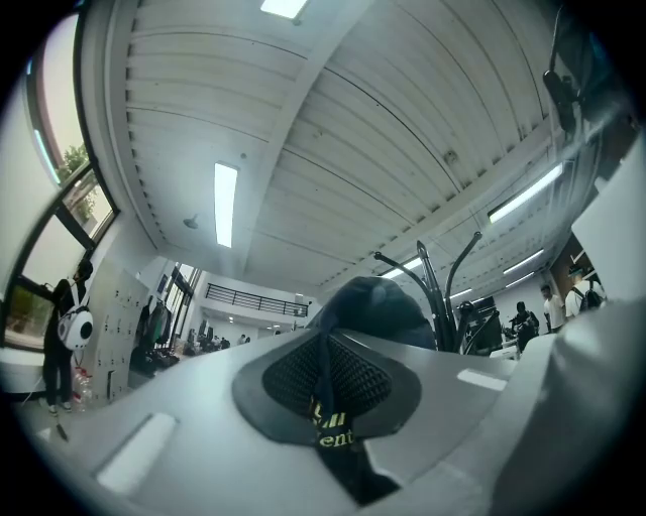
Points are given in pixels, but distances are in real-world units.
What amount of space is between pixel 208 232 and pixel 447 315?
2.758 meters

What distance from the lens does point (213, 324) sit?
496.1 cm

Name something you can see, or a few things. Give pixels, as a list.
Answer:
- thin fabric strip [333, 432]

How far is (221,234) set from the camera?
1.562 m

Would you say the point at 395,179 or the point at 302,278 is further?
the point at 302,278

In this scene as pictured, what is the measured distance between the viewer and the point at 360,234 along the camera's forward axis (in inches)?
82.47

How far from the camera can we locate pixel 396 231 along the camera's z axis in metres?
2.004

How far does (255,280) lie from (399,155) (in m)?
3.336

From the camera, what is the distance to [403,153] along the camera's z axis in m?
1.121

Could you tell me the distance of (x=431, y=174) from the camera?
4.106 feet

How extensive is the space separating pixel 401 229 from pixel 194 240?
11.078 ft

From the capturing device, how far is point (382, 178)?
1.359 metres

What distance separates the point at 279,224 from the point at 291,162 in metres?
0.870

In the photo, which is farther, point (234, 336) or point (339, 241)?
point (234, 336)

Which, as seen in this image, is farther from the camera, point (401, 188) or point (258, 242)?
point (258, 242)

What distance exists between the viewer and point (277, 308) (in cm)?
494.9

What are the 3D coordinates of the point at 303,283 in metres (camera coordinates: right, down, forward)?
(-0.473, 0.660, 3.643)

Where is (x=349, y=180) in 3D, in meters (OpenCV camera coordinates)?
(0.267, -0.753, 1.403)
